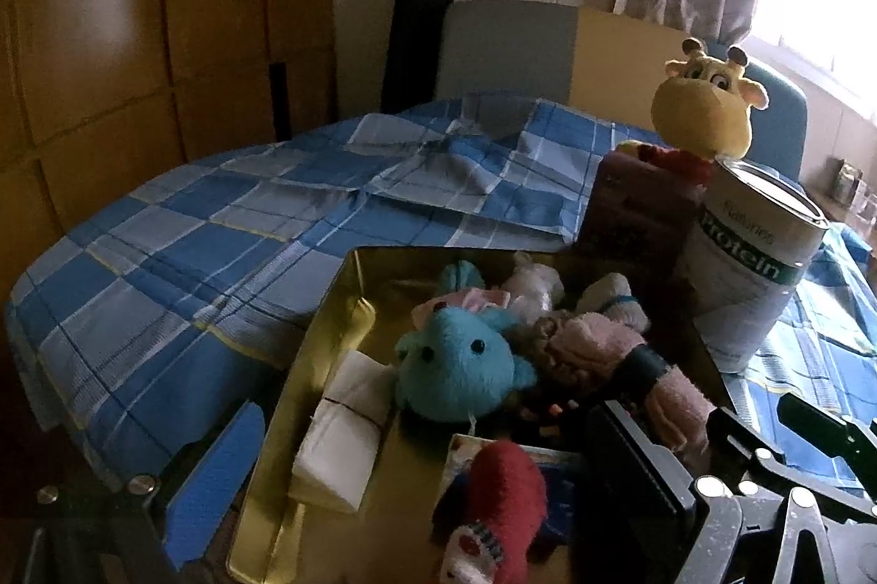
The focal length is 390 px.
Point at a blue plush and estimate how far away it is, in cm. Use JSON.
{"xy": [461, 369], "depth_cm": 21.7}
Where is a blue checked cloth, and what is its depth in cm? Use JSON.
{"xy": [173, 309], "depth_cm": 33.6}
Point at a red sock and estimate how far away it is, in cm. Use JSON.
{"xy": [482, 574], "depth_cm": 12.7}
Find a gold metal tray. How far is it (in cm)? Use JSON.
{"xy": [366, 565], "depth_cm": 16.9}
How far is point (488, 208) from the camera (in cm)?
49.5
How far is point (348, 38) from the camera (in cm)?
124.4
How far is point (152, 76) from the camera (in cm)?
63.8
